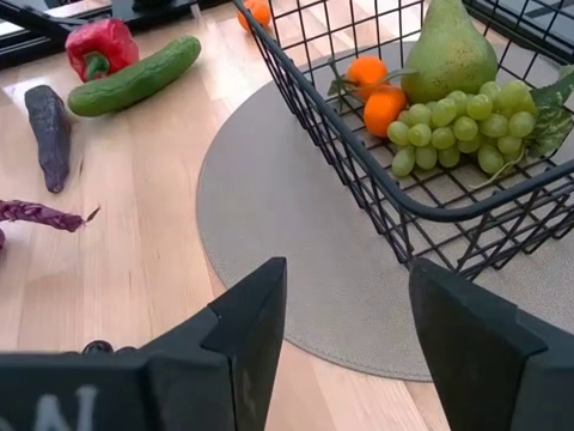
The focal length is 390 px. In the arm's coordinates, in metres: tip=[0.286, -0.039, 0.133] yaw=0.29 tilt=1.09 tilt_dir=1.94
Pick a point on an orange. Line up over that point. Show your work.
Orange: at (367, 70)
Going straight down, the gripper lands at: (373, 411)
Offset right in the picture: about 0.021 m
Offset up in the picture: about 0.251 m
Picture right, in the arm's axes = (cos(yaw), sin(yaw)) = (cos(0.29), sin(0.29)) = (0.958, 0.286)
Picture up, in the arm's axes = (-sin(yaw), cos(yaw)) = (-0.286, 0.958)
Move = offset right * picture right + offset up * picture up = 0.021 * (0.958, 0.286) + 0.251 * (-0.286, 0.958) = (-0.052, 0.246) m
New position = tip + move = (0.286, -0.039) + (-0.052, 0.246) = (0.234, 0.207) m
Distance to move = sqrt((-0.052)^2 + 0.246^2) = 0.251 m
Already lined up (within 0.02 m)? 0.251 >= 0.02, so no
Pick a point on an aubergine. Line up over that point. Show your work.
Aubergine: at (48, 119)
Going straight down, the gripper lands at: (373, 411)
Offset right in the picture: about -0.302 m
Offset up in the picture: about 0.274 m
Picture right, in the arm's axes = (cos(yaw), sin(yaw)) = (cos(0.29), sin(0.29)) = (0.958, 0.286)
Picture up, in the arm's axes = (-sin(yaw), cos(yaw)) = (-0.286, 0.958)
Move = offset right * picture right + offset up * picture up = -0.302 * (0.958, 0.286) + 0.274 * (-0.286, 0.958) = (-0.368, 0.176) m
New position = tip + move = (0.286, -0.039) + (-0.368, 0.176) = (-0.082, 0.137) m
Distance to move = sqrt((-0.368)^2 + 0.176^2) = 0.408 m
Already lined up (within 0.02 m)? 0.408 >= 0.02, so no
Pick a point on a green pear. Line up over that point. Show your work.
Green pear: at (452, 58)
Going straight down, the gripper lands at: (373, 411)
Offset right in the picture: about 0.081 m
Offset up in the picture: about 0.214 m
Picture right, in the arm's axes = (cos(yaw), sin(yaw)) = (cos(0.29), sin(0.29)) = (0.958, 0.286)
Picture up, in the arm's axes = (-sin(yaw), cos(yaw)) = (-0.286, 0.958)
Move = offset right * picture right + offset up * picture up = 0.081 * (0.958, 0.286) + 0.214 * (-0.286, 0.958) = (0.016, 0.228) m
New position = tip + move = (0.286, -0.039) + (0.016, 0.228) = (0.302, 0.189) m
Distance to move = sqrt(0.016^2 + 0.228^2) = 0.229 m
Already lined up (within 0.02 m)? 0.229 >= 0.02, so no
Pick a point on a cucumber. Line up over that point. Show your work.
Cucumber: at (115, 91)
Going straight down, the gripper lands at: (373, 411)
Offset right in the picture: about -0.242 m
Offset up in the picture: about 0.311 m
Picture right, in the arm's axes = (cos(yaw), sin(yaw)) = (cos(0.29), sin(0.29)) = (0.958, 0.286)
Picture up, in the arm's axes = (-sin(yaw), cos(yaw)) = (-0.286, 0.958)
Move = offset right * picture right + offset up * picture up = -0.242 * (0.958, 0.286) + 0.311 * (-0.286, 0.958) = (-0.321, 0.229) m
New position = tip + move = (0.286, -0.039) + (-0.321, 0.229) = (-0.035, 0.190) m
Distance to move = sqrt((-0.321)^2 + 0.229^2) = 0.394 m
Already lined up (within 0.02 m)? 0.394 >= 0.02, so no
